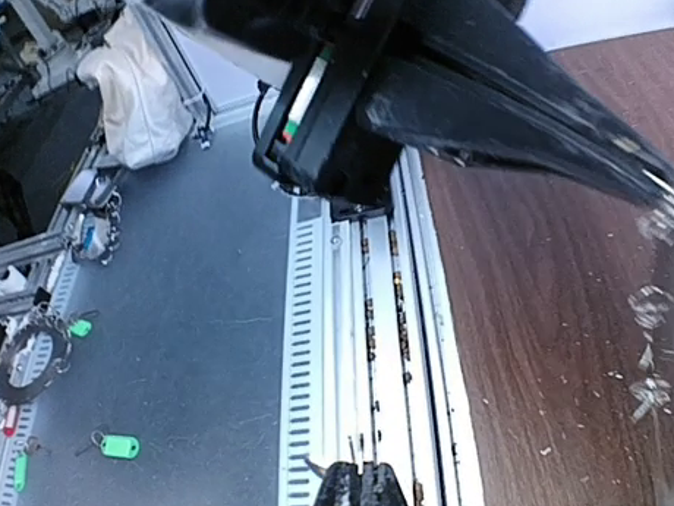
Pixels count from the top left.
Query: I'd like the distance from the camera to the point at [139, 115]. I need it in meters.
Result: 0.666
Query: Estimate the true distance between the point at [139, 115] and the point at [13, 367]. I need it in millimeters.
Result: 399
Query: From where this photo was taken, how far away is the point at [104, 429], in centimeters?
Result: 46.5
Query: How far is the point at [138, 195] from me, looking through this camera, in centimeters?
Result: 70.1
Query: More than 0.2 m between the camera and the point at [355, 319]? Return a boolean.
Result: true
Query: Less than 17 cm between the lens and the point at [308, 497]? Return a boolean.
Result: false
